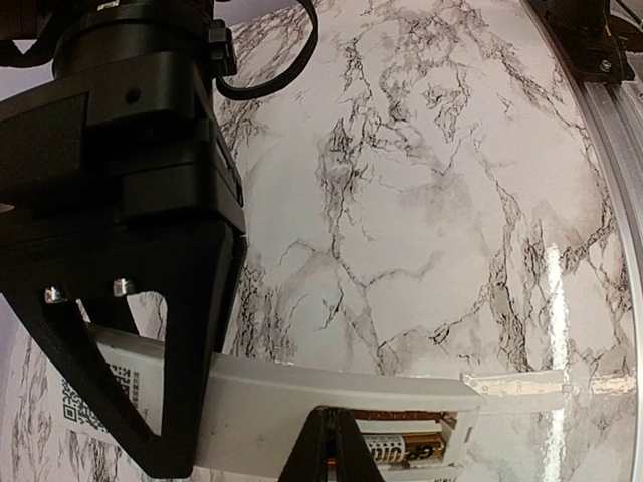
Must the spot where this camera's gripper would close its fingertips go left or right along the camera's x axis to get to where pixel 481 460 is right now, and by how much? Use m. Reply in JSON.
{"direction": "right", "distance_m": 0.085}

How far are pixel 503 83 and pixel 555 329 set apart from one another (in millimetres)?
212

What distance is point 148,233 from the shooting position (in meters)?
0.064

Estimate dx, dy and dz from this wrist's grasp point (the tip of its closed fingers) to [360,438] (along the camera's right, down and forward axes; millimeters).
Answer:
(7, -7, -19)

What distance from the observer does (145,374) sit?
0.084 meters

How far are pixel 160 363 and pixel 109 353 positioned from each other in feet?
0.057

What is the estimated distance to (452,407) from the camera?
0.097 metres

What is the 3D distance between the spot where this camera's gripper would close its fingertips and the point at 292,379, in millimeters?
18

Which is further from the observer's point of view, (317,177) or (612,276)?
(317,177)

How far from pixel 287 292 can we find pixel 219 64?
0.166 m

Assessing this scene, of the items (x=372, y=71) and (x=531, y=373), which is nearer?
(x=531, y=373)

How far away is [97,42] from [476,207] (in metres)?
0.223

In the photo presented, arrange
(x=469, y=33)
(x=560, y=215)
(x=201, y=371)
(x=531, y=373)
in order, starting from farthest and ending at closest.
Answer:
(x=469, y=33) > (x=560, y=215) > (x=531, y=373) > (x=201, y=371)

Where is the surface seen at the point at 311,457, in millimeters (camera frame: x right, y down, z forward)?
(-4, 47, 67)

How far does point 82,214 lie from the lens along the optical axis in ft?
0.202

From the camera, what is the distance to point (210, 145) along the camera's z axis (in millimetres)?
63

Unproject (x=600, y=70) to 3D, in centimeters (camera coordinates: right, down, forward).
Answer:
(24.9, -16.2, 21.1)

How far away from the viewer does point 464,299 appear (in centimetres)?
19.3

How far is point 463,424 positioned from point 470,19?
0.396 m

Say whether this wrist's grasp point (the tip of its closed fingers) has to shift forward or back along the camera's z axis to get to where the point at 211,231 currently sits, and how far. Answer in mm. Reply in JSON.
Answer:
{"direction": "back", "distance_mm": 26}

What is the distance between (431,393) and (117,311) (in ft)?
0.362

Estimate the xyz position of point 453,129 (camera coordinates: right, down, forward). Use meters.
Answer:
(0.100, -0.095, 0.247)

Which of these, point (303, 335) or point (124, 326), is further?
point (303, 335)

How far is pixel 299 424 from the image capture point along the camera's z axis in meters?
0.090

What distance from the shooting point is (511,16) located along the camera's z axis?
285 millimetres

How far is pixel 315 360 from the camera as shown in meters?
0.208

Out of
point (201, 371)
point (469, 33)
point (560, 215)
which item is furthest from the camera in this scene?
point (469, 33)
